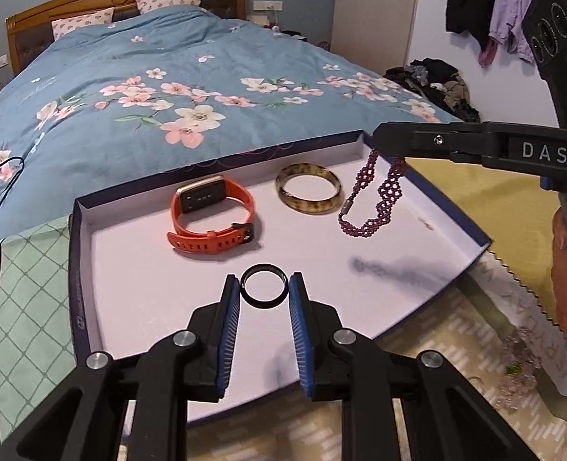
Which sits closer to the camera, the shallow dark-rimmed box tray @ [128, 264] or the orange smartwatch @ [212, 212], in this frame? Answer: shallow dark-rimmed box tray
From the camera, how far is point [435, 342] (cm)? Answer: 17.3
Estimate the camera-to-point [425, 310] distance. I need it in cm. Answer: 19.1
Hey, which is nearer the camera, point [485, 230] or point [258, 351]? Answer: point [258, 351]
